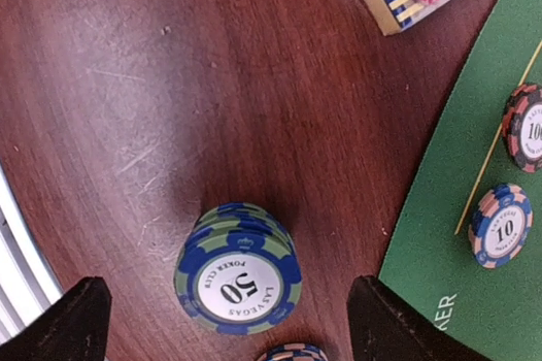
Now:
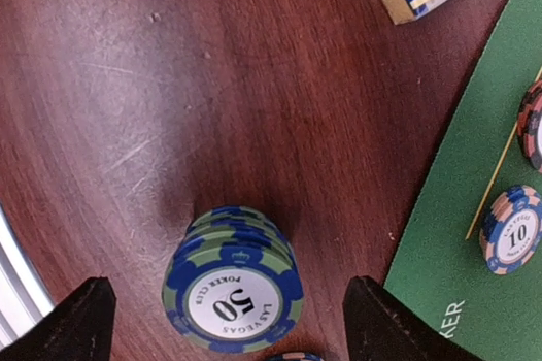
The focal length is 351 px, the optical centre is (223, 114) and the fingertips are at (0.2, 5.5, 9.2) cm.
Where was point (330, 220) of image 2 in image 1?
[326, 215]
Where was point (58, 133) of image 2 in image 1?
[75, 136]
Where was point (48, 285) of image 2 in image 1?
[62, 280]
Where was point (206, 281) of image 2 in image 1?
[214, 265]
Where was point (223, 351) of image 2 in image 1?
[229, 333]
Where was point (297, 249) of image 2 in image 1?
[296, 242]
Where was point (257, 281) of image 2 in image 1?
[260, 265]
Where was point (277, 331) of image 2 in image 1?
[278, 313]
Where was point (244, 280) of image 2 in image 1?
[249, 264]
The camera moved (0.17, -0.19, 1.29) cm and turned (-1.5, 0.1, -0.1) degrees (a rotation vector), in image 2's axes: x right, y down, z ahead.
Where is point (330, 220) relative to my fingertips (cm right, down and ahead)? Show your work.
Match in image 1: (326, 215)
Lens distortion: small
Corrected for the turn = (326, 215) rotated by (1.5, -0.1, 0.1) degrees = (324, 205)
Shift in y = 205 - 220 = -15 px
Pixels from centre = 205 - 114 = 91 px
Depth = (focal length * move down - pixels from centre * move ahead) / shift = (351 * (-0.19) - 91 * 1.29) / (-15) = (-66.69 - 117.39) / (-15) = -184.08 / (-15) = 12.3 cm
Right of the camera: about 4.0 cm
Down from the camera: about 4.0 cm
Offset = (right, down, depth) - fingertips = (4.0, 4.0, 12.3) - (0.2, 5.5, 9.2) = (3.8, -1.5, 3.1) cm
Between the fingers? no
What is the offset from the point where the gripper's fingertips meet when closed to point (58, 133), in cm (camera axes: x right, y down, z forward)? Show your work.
Match in image 1: (75, 136)
Lens distortion: too large to triangulate
Depth: about 12.9 cm
Right of the camera: about -6.6 cm
Down from the camera: about 0.8 cm
Offset = (right, down, depth) - fingertips = (-6.6, 0.8, 12.9) - (0.2, 5.5, 9.2) = (-6.8, -4.7, 3.7) cm
Between the fingers? no
